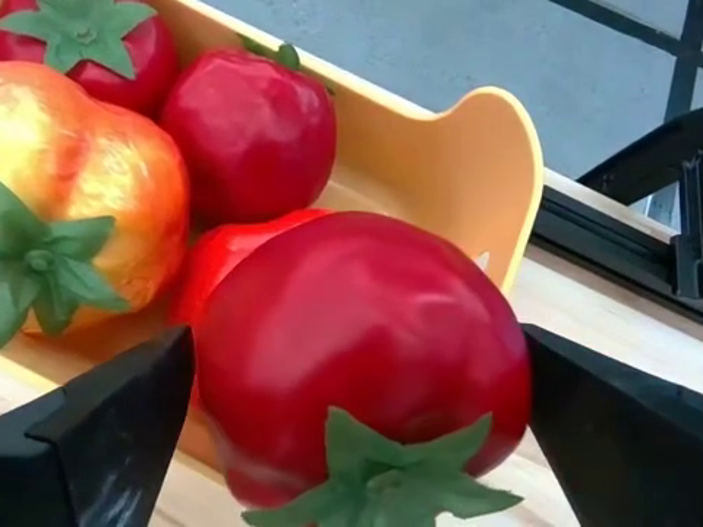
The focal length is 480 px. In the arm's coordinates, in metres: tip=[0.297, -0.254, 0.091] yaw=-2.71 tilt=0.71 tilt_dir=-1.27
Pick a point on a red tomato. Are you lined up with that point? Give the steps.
Red tomato: pixel (362, 352)
Spot straight below the gripper: (354, 347)
Gap right in the picture ≈ -0.005 m
Gap up in the picture ≈ -0.006 m
Picture right, in the arm's axes = (cos(yaw), sin(yaw)) = (cos(-2.71), sin(-2.71)) = (-0.908, -0.418)
Picture up, in the arm's axes = (-sin(yaw), cos(yaw)) = (0.418, -0.908)
Move = gap right * picture right + gap up * picture up = -0.005 * (-0.908, -0.418) + (-0.006) * (0.418, -0.908) = (0.002, 0.008) m
Target = tip + move = (0.297, -0.254) + (0.002, 0.008) = (0.299, -0.246) m
Distance to move = sqrt(0.002^2 + 0.008^2) = 0.008 m
Lined up (within 0.02 m)? 0.008 < 0.02, so yes
